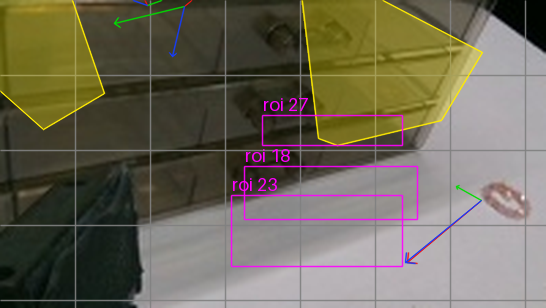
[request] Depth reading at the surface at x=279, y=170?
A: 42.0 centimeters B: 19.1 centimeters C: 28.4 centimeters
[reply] C: 28.4 centimeters
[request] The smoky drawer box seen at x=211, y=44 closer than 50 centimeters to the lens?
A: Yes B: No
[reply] A: Yes
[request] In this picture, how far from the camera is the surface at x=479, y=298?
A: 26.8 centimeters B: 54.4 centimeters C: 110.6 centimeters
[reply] A: 26.8 centimeters
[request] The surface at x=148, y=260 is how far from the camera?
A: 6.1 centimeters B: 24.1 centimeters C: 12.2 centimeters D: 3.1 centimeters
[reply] B: 24.1 centimeters
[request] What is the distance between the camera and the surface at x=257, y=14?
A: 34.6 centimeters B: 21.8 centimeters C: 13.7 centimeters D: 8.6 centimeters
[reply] B: 21.8 centimeters
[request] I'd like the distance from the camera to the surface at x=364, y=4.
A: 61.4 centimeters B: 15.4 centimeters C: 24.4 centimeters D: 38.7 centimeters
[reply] C: 24.4 centimeters
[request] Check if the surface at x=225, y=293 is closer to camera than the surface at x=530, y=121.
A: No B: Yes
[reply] B: Yes
